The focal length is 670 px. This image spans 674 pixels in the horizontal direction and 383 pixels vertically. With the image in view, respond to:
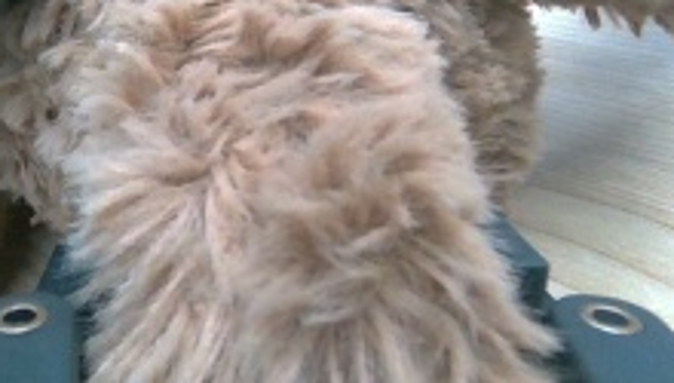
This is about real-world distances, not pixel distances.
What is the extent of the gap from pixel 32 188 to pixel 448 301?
63 mm

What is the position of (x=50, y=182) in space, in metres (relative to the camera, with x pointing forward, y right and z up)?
(0.091, -0.041, 0.001)

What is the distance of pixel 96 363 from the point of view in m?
0.07

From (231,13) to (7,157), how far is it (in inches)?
1.73

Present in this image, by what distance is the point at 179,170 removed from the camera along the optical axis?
0.07 m

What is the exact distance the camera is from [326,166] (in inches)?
2.63

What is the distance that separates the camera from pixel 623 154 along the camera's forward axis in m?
0.18

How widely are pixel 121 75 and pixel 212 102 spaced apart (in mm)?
13

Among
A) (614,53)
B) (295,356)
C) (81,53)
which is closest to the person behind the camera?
(295,356)

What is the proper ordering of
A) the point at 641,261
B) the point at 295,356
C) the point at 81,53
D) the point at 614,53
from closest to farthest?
the point at 295,356 < the point at 81,53 < the point at 641,261 < the point at 614,53

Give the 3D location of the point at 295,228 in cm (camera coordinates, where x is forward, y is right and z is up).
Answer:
(6.5, -0.4, -0.3)

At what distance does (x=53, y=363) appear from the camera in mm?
62

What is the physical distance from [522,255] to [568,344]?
0.041 feet

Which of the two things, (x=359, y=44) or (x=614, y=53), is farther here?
(x=614, y=53)

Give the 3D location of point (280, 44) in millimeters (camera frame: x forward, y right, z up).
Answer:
(74, -7, 17)

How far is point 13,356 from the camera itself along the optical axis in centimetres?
6.2

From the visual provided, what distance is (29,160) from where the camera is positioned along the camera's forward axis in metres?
0.09

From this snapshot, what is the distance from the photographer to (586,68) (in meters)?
0.20

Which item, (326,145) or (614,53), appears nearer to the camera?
(326,145)

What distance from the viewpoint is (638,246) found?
161 mm
